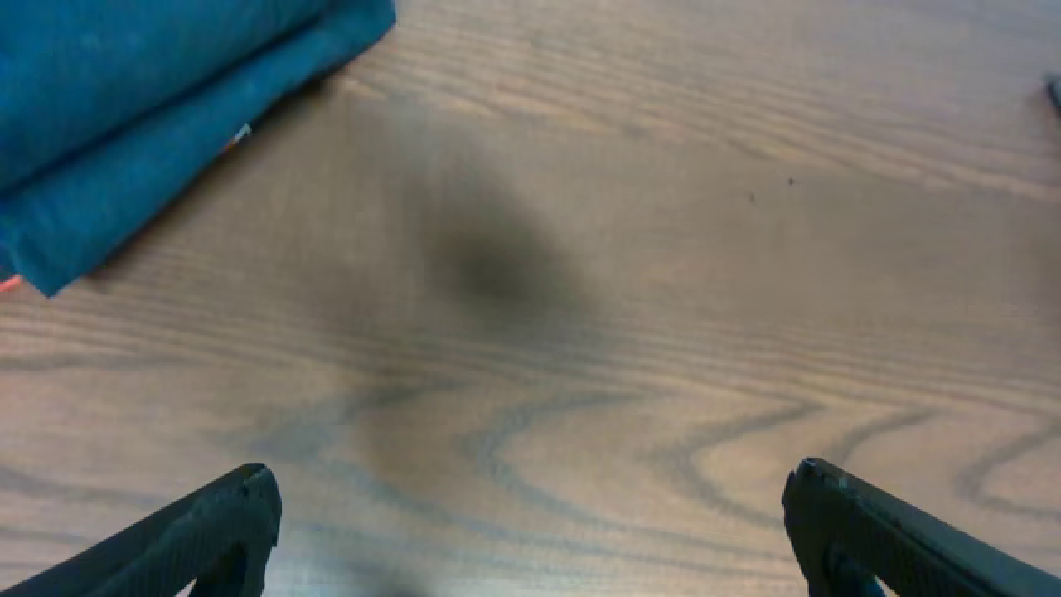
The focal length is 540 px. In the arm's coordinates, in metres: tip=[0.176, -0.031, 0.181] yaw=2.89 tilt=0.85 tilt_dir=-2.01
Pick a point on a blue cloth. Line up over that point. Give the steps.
Blue cloth: at (75, 208)
Going straight down, the gripper lands at: (453, 502)
Offset right in the picture: about -0.172 m
Offset up in the picture: about 0.115 m
Picture right, in the arm's axes = (cos(yaw), sin(yaw)) = (cos(2.89), sin(2.89)) = (-0.969, 0.249)
Picture up, in the arm's axes = (-sin(yaw), cos(yaw)) = (-0.249, -0.969)
Move = offset right * picture right + offset up * picture up = -0.172 * (-0.969, 0.249) + 0.115 * (-0.249, -0.969) = (0.138, -0.154) m
Target = tip + move = (0.176, -0.031) + (0.138, -0.154) = (0.314, -0.185) m
Length of the move = sqrt(0.138^2 + (-0.154)^2) = 0.207 m
Already lined up (within 0.02 m)? 0.207 >= 0.02, so no
